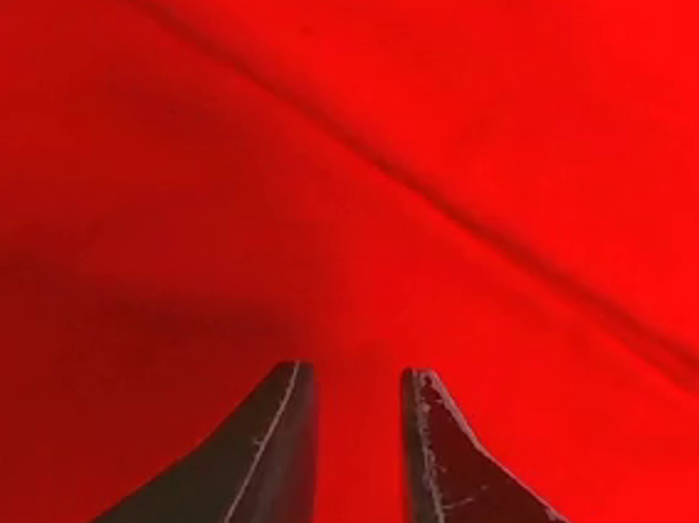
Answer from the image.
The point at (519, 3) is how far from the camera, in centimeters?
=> About 17.9 centimeters.
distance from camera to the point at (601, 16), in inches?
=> About 7.3 inches.
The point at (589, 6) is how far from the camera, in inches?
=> About 7.2 inches.
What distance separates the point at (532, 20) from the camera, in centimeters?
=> About 18.0 centimeters.
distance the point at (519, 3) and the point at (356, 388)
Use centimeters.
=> About 7.9 centimeters.
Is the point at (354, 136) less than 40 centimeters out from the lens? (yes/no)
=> Yes.
